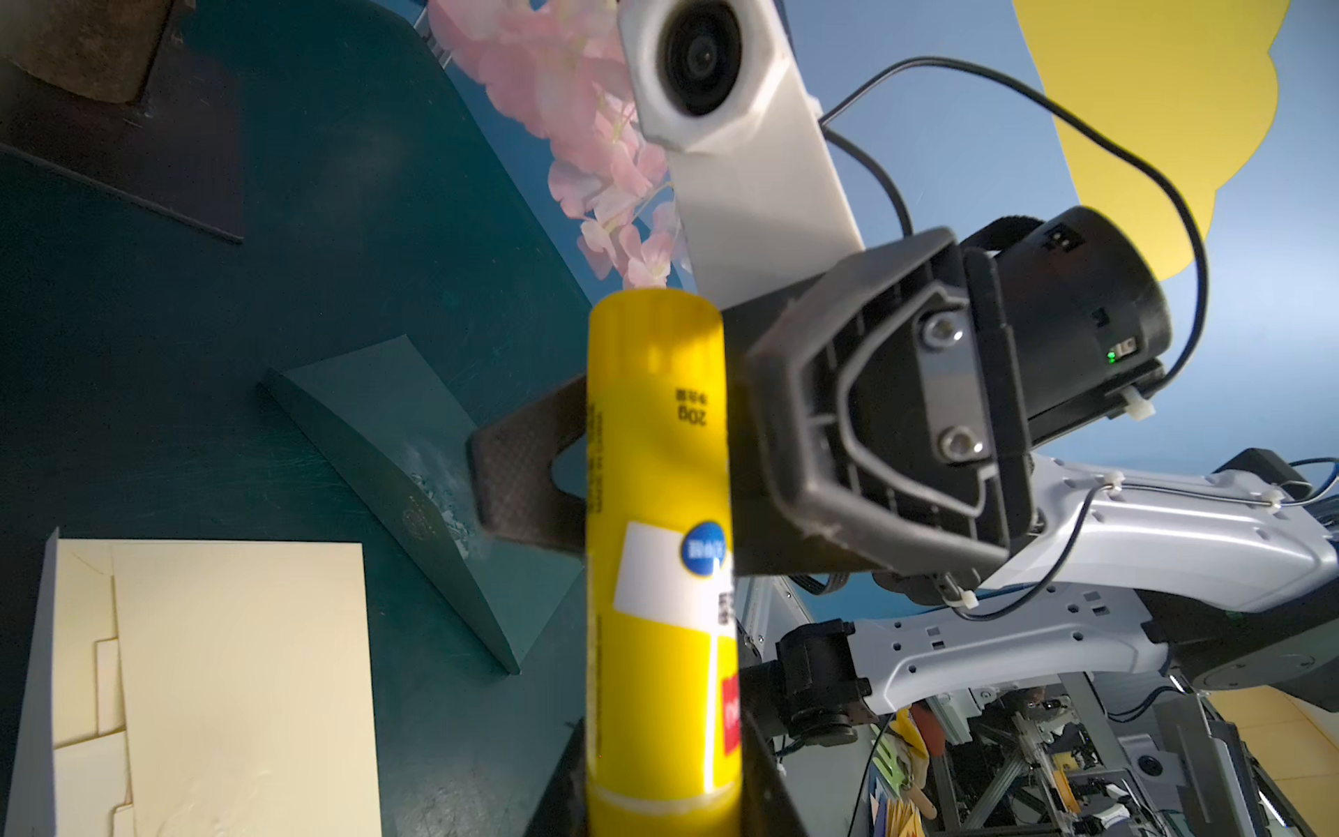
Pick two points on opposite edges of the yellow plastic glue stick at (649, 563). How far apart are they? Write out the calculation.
True size ≈ 2.4 cm
Endpoints: (585, 564), (732, 562)
Size in pixels = √((732 − 585)² + (564 − 562)²) = 147 px
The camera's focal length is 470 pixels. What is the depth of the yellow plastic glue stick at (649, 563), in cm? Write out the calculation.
Distance from the camera = focal length × true size / size in pixels = 470 × 2.4 / 147 = 7.7 cm
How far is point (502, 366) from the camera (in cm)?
41.3
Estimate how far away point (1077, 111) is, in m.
0.458
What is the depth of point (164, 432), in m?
0.215
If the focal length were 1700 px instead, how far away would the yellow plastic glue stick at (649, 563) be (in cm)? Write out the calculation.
Distance from the camera = focal length × true size / size in pixels = 1700 × 2.4 / 147 = 27.8 cm
